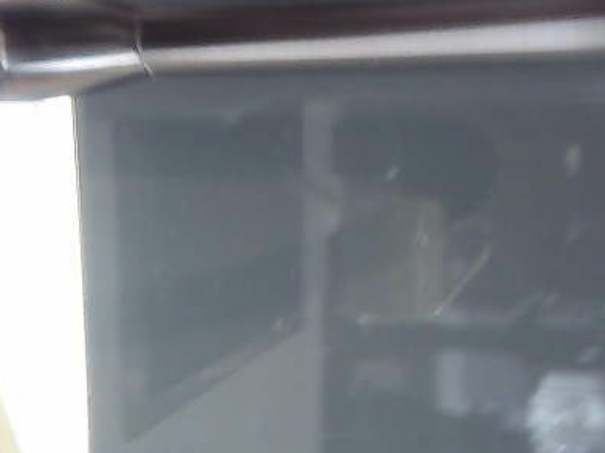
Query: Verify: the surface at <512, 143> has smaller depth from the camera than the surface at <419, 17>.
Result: no
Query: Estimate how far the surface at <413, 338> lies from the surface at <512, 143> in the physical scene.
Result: 10.1 cm
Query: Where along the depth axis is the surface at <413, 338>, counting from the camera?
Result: 33.3 cm
